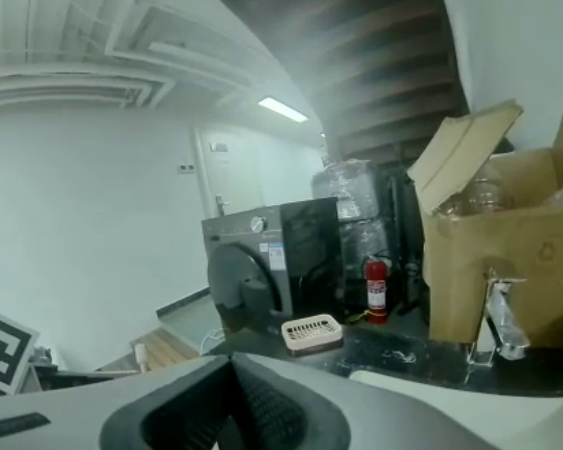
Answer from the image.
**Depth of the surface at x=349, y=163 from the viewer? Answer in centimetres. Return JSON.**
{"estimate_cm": 149}

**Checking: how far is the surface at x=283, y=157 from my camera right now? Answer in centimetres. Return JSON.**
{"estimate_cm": 379}

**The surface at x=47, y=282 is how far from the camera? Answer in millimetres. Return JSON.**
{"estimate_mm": 896}

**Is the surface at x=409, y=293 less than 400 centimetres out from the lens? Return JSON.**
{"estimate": true}

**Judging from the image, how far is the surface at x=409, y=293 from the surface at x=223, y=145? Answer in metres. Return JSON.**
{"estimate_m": 2.63}

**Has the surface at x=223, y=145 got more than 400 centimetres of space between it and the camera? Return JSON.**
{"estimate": false}

